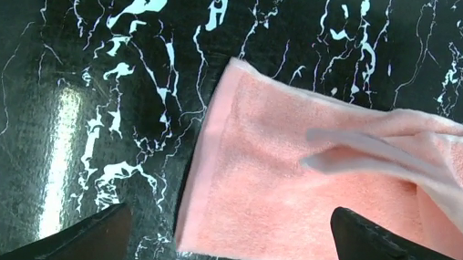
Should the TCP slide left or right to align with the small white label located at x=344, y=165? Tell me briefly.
The small white label located at x=344, y=165? right.

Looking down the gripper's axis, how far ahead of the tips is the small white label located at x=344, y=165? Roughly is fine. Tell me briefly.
121 mm forward.

